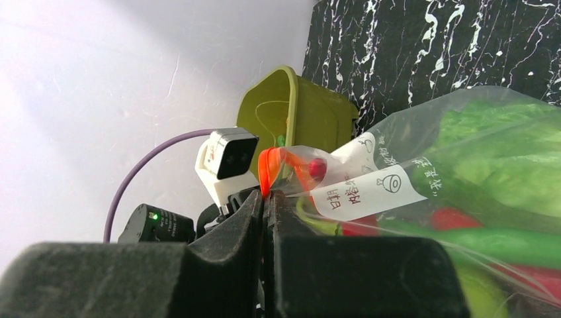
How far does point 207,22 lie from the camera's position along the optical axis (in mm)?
703

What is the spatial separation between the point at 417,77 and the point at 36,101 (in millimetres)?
727

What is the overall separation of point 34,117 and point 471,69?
787mm

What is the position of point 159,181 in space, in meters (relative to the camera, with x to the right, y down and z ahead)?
(-0.295, 0.049, 0.696)

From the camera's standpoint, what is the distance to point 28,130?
57.8cm

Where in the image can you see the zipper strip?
[266, 173]

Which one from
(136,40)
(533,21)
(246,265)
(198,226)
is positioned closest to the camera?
(246,265)

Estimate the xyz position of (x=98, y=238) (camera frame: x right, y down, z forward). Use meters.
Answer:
(-0.420, 0.177, 0.652)

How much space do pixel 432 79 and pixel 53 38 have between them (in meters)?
0.721

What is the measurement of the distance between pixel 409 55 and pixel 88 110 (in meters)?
0.653

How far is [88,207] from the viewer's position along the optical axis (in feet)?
2.093

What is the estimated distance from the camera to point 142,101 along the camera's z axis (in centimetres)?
66.1

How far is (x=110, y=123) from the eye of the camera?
25.14 inches

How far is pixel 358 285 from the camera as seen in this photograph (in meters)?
0.030

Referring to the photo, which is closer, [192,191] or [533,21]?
[533,21]

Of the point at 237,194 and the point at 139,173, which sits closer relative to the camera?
the point at 237,194

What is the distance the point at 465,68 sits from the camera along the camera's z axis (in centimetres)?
38.8

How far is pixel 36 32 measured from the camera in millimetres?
566
